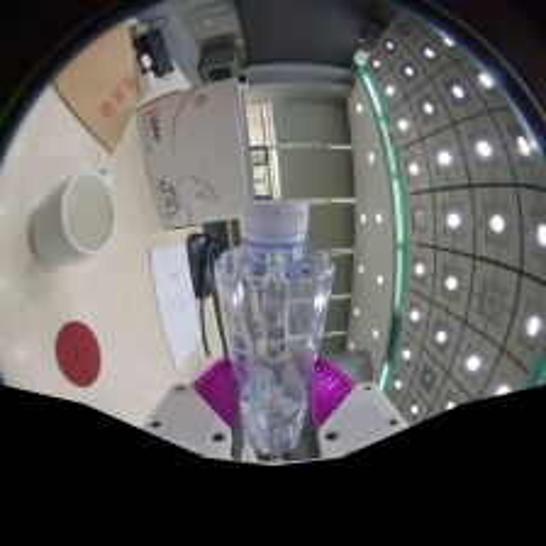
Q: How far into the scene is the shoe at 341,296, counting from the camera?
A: no shoe in view
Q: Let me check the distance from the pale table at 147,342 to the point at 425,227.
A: 3.15 m
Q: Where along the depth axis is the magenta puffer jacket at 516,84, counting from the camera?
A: not found
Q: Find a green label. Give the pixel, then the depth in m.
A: can't see any green label
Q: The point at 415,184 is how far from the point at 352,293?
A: 3.99 m
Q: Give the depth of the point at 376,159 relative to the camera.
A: 3.26 m
